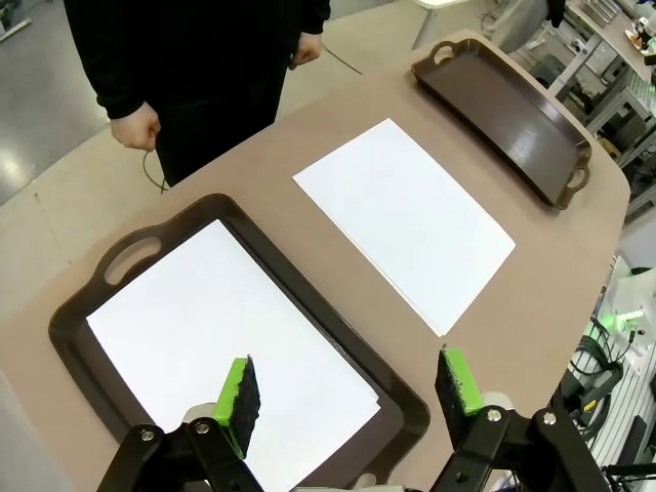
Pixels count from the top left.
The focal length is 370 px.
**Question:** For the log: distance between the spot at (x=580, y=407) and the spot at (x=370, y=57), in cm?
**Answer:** 201.8 centimeters or so.

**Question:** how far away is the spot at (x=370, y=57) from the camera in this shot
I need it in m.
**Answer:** The camera is 1.919 meters from the spot at (x=370, y=57).

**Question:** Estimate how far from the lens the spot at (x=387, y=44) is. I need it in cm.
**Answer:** Looks like 201.9 centimeters.

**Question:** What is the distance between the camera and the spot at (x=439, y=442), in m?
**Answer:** Estimated at 0.417 meters.

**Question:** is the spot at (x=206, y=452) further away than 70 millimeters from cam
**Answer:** Yes

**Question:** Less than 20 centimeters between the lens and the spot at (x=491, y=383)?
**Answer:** No

